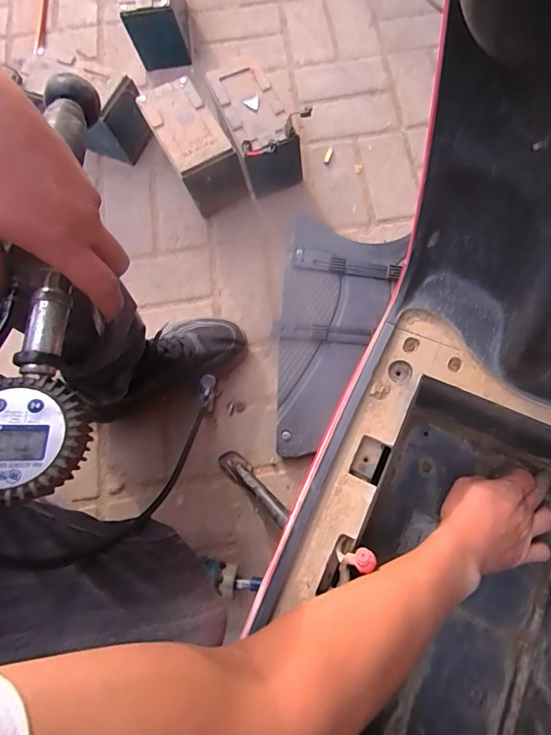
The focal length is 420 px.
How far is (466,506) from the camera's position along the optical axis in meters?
0.41

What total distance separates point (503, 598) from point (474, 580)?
12.4 centimetres

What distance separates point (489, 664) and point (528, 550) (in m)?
0.13

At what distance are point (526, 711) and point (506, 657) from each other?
44 millimetres

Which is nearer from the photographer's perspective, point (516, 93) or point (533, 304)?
point (516, 93)

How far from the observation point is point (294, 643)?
0.30 m

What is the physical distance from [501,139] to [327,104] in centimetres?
64.8

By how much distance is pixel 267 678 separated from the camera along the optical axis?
0.885 ft

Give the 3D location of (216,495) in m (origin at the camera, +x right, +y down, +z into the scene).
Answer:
(-0.085, 0.189, 0.682)

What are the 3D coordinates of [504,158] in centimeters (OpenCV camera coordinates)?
(16.6, -15.2, 27.5)

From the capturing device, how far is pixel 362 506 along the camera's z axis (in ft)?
1.26

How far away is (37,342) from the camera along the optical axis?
28.8cm

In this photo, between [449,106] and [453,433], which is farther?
[453,433]

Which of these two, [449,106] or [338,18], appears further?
[338,18]

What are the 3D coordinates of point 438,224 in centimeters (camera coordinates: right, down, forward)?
(15.8, -13.9, 38.0)

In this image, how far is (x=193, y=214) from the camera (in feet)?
2.57

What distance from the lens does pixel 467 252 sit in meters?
0.39

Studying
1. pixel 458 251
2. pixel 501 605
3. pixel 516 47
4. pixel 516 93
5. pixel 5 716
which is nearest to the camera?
pixel 516 47

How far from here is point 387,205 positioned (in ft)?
2.39

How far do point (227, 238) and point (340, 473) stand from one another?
0.53 m

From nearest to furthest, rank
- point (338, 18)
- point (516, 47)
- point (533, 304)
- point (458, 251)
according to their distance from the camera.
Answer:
1. point (516, 47)
2. point (533, 304)
3. point (458, 251)
4. point (338, 18)

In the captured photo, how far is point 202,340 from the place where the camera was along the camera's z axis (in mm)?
669

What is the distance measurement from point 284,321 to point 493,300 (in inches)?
15.18
